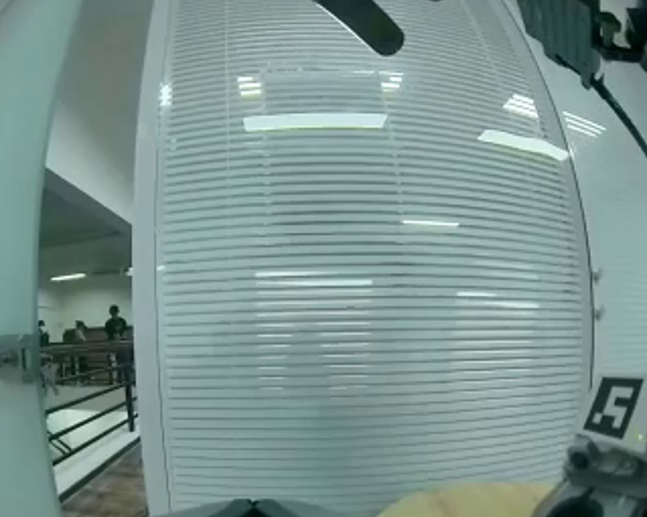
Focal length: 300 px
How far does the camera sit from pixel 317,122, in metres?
About 0.726 m.
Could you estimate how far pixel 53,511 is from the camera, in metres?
It's 0.241 m away.
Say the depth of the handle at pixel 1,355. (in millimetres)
Roughly 272 mm from the viewpoint.
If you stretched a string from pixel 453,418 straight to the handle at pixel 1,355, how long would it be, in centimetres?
Best guess: 88.0 cm.
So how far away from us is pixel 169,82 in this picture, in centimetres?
Close to 68.6 cm.
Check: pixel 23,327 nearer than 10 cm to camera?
no
